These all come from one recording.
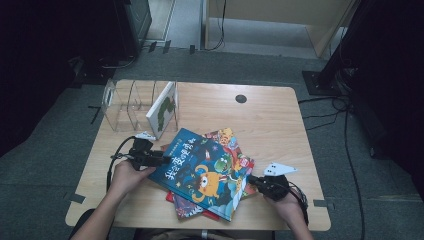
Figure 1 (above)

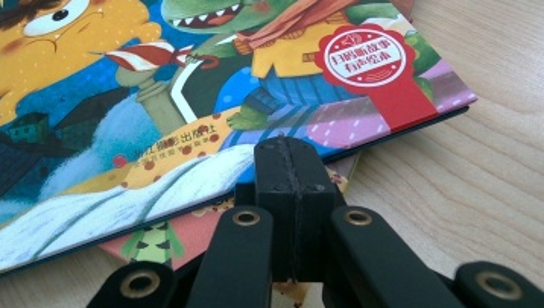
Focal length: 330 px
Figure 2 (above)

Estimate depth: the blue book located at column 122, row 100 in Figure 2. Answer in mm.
129 mm
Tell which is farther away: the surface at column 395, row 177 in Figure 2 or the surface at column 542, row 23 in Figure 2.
the surface at column 542, row 23 in Figure 2
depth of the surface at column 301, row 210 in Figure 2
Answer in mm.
72 mm
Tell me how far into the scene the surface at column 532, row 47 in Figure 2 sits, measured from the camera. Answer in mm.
160 mm
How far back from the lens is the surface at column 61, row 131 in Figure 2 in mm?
124 mm
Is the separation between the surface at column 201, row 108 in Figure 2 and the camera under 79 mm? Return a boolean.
false
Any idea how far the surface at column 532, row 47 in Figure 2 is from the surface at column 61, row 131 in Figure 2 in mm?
213 mm
